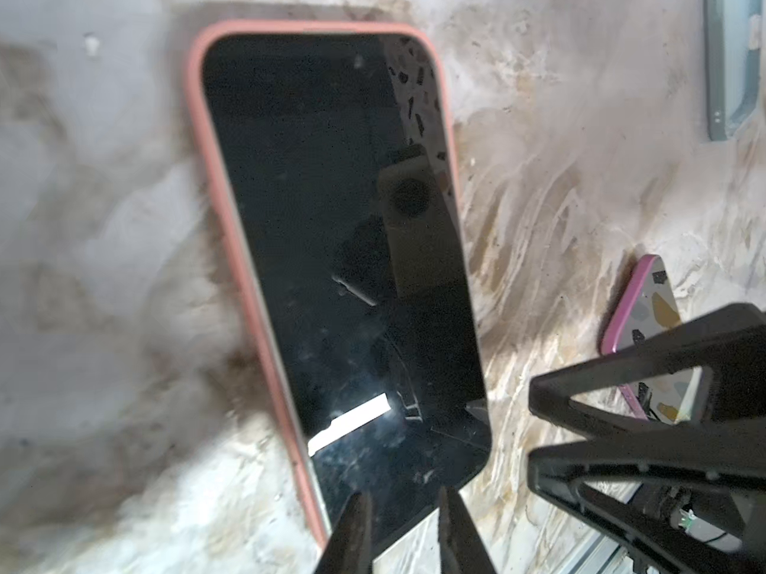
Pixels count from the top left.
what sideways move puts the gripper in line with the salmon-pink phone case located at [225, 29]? Left: 0.041 m
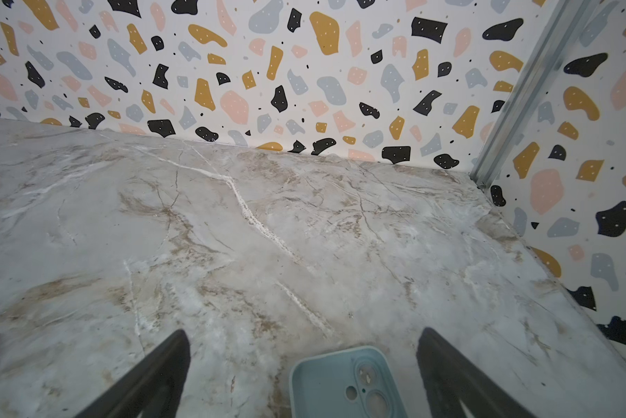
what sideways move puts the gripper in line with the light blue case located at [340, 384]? Right: 0.026 m
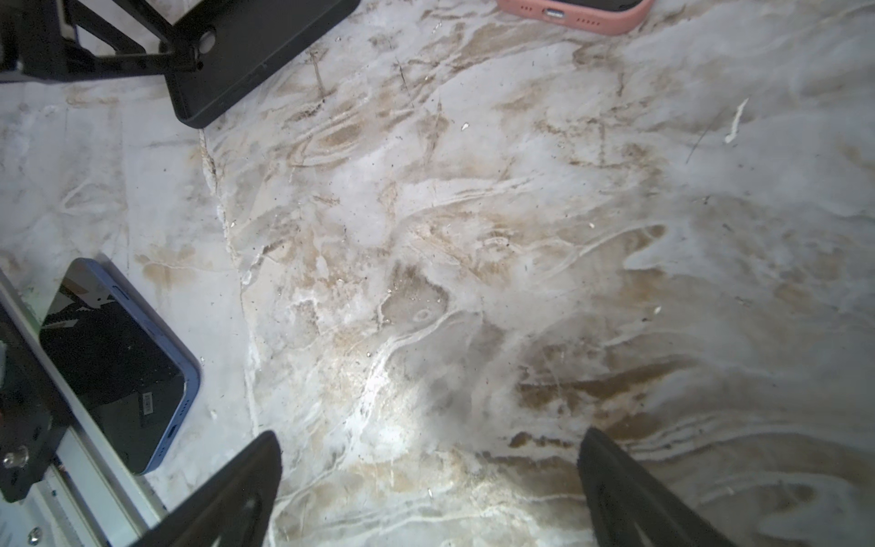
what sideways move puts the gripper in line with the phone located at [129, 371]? Left: 0.191 m
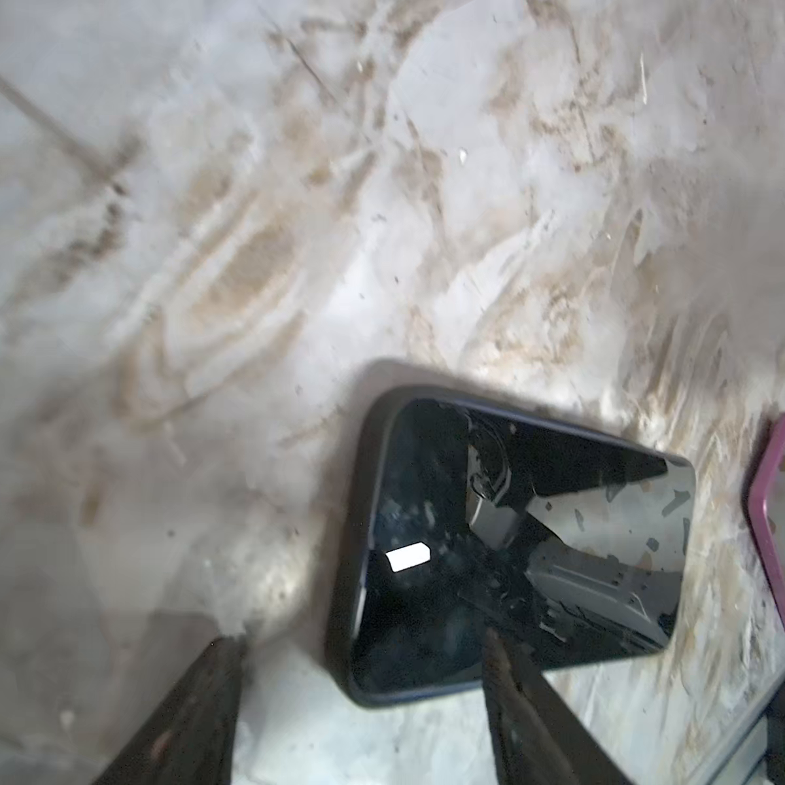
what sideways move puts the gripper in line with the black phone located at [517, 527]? Right: 0.046 m
